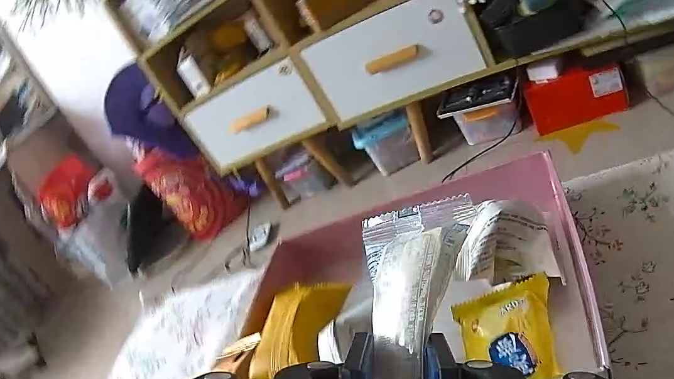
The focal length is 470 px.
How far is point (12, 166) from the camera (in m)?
1.35
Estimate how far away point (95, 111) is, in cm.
148.6
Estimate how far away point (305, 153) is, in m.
1.23
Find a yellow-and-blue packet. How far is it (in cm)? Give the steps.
Location: (505, 327)
Edge pixels: (461, 341), (551, 326)
Size in pixels = √((551 - 461)² + (341 - 326)²) = 91 px
True size ≈ 5.4 cm
Distance = focal length × true size / size in pixels = 470 × 5.4 / 91 = 27.9 cm
